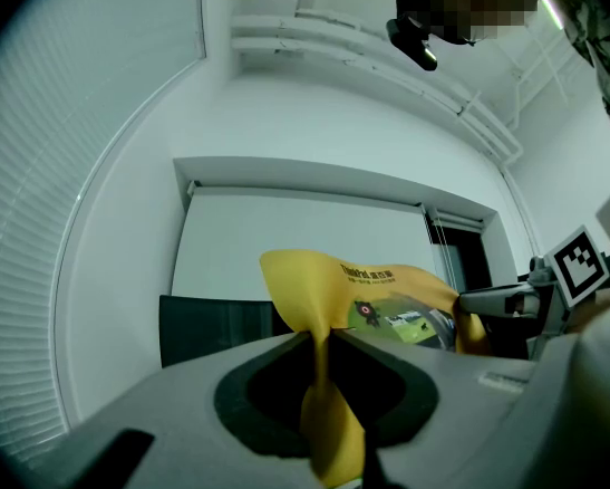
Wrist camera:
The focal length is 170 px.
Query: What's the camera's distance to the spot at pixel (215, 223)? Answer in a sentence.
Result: The camera is separated from the spot at pixel (215, 223) by 673 mm.
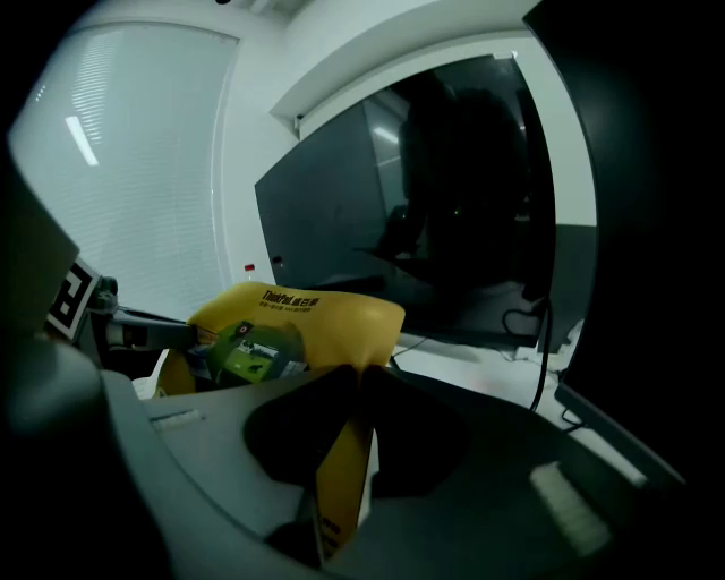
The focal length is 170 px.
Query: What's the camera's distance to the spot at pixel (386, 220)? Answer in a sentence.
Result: The camera is separated from the spot at pixel (386, 220) by 226 mm.
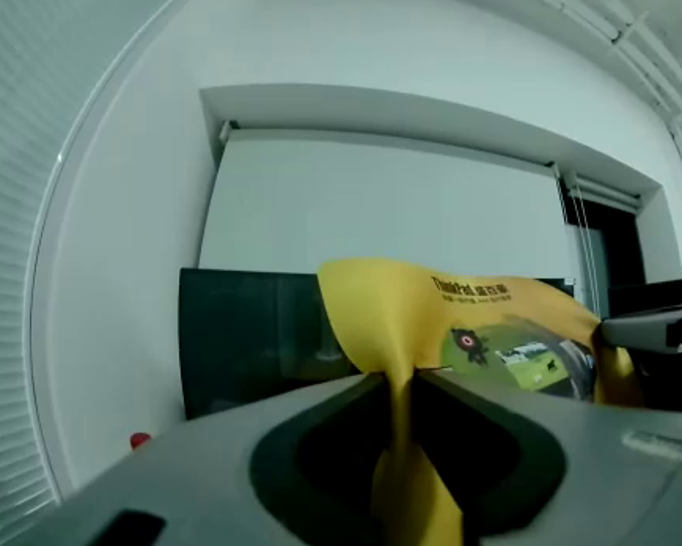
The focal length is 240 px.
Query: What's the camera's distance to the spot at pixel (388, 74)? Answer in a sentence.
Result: The camera is separated from the spot at pixel (388, 74) by 567 mm.
